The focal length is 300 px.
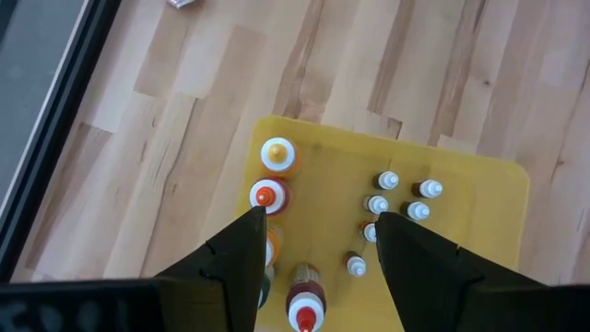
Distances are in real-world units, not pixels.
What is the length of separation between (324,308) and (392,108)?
0.224m

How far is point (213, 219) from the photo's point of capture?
33.2 cm

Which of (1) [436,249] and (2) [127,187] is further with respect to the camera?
(2) [127,187]

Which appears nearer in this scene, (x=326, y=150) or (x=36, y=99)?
(x=326, y=150)

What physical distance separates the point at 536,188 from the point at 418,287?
0.345 meters

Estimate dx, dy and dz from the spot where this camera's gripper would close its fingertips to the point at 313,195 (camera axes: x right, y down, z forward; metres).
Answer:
(0.008, 0.011, 0.222)

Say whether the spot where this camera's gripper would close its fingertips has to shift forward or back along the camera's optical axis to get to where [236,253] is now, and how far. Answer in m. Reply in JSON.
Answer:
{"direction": "back", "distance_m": 0.041}

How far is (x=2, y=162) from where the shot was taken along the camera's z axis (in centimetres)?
122.3

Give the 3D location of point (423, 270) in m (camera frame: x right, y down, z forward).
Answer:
(0.031, 0.025, 0.074)

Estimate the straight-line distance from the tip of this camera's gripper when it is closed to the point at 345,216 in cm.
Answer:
22.6

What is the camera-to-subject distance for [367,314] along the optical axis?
32.1 centimetres

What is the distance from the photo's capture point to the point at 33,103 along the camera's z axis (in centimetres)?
123.8

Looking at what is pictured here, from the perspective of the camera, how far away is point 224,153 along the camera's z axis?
1.107 ft

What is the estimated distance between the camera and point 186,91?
0.344 meters

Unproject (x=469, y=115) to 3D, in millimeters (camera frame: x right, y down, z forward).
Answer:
(195, -61, 336)

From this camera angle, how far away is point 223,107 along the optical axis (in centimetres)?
34.1

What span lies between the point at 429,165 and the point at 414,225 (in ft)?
0.880

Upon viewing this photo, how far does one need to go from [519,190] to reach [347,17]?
25.7 cm

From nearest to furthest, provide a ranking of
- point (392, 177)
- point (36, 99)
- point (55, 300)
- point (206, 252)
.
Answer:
1. point (55, 300)
2. point (206, 252)
3. point (392, 177)
4. point (36, 99)

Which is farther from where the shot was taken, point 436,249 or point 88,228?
point 88,228

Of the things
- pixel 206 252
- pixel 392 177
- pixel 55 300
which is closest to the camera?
pixel 55 300

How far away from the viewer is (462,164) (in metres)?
0.331

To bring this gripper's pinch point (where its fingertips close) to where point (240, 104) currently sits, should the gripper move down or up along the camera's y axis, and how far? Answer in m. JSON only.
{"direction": "up", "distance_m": 0.093}

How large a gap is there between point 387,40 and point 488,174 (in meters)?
0.190

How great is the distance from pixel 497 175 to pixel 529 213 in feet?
0.176

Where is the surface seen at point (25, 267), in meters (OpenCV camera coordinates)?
(-0.305, 0.111, 0.332)

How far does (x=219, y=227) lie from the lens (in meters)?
0.331
